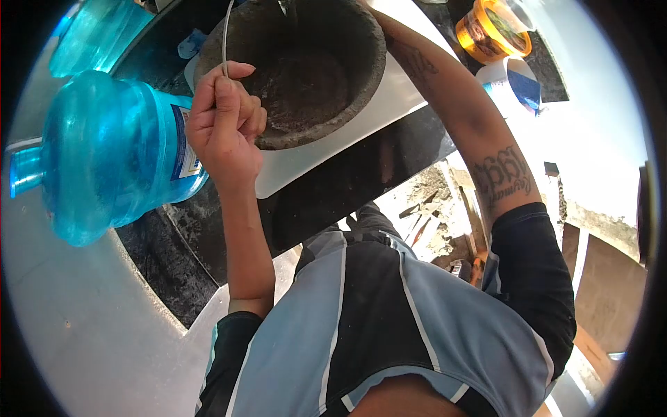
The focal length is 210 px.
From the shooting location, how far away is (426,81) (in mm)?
207

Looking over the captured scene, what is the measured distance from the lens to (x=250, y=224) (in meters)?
0.260

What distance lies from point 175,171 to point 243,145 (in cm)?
23.4

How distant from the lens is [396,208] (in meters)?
1.393

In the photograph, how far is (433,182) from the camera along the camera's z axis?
4.434 feet

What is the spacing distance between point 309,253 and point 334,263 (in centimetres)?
12.2

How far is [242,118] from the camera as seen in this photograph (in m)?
0.169

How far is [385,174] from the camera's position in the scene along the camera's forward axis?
704 millimetres

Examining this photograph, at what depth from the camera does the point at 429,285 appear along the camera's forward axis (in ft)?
0.801

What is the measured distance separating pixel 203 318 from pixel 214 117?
0.500m

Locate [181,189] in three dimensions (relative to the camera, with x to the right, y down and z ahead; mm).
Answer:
(-310, -56, 379)

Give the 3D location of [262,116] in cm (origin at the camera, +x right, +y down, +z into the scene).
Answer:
(-6.6, -10.4, 20.0)

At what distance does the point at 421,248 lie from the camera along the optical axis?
1436 mm

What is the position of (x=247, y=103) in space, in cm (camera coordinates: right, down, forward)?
(-7.2, -10.2, 16.7)

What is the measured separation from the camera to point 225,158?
0.160 meters

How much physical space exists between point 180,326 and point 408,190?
1.412 metres
